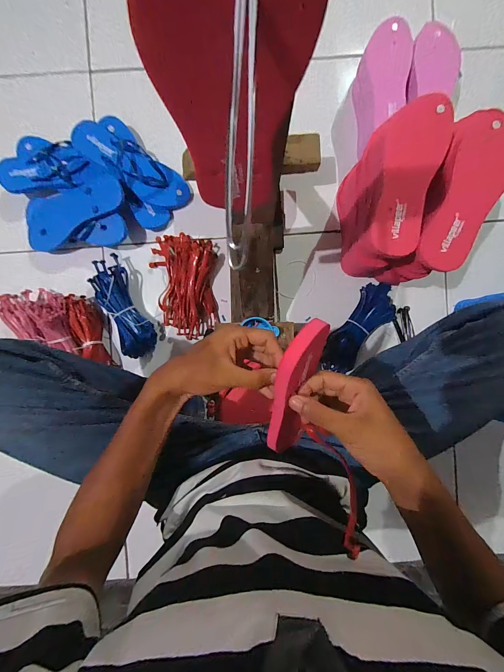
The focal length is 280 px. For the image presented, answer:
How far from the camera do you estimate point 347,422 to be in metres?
0.267

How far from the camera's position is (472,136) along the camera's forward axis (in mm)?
426

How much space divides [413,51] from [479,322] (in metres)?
0.580

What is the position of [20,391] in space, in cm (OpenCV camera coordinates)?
(-27.9, 6.7, 34.0)

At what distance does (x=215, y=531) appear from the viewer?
0.987 ft

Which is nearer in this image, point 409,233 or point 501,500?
point 409,233

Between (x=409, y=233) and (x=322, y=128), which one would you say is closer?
(x=409, y=233)

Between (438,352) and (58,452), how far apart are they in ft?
1.669

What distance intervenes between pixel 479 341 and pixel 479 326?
18 mm

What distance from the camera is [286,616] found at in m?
0.180

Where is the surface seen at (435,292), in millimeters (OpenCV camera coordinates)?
(420, -101, 648)

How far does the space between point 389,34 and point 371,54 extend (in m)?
0.046

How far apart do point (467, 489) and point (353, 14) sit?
1.137 metres

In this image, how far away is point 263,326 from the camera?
22.70 inches

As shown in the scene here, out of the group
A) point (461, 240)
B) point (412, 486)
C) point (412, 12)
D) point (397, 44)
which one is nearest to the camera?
point (412, 486)

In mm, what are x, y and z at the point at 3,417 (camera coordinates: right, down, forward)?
(-288, 95, 329)

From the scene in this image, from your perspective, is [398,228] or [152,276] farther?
[152,276]

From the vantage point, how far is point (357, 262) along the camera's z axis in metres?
0.538

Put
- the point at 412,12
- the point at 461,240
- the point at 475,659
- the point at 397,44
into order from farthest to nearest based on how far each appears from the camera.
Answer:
the point at 412,12 → the point at 397,44 → the point at 461,240 → the point at 475,659

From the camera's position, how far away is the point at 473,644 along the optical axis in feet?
0.660

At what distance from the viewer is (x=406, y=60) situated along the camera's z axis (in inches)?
21.76

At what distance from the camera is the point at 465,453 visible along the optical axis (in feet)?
2.165

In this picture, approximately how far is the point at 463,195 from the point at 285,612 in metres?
0.552
